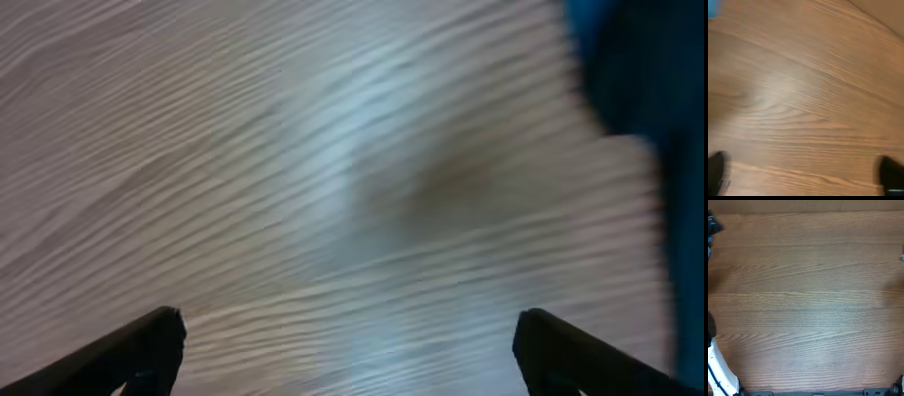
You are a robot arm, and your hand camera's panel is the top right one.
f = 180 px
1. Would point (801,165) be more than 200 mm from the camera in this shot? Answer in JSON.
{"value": true}
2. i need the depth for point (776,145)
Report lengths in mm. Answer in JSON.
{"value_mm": 342}
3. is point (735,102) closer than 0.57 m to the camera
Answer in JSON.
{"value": true}
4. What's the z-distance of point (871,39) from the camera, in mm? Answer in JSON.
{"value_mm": 417}
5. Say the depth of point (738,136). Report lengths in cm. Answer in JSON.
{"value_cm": 31.4}
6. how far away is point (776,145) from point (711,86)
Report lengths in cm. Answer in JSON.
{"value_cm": 15.8}
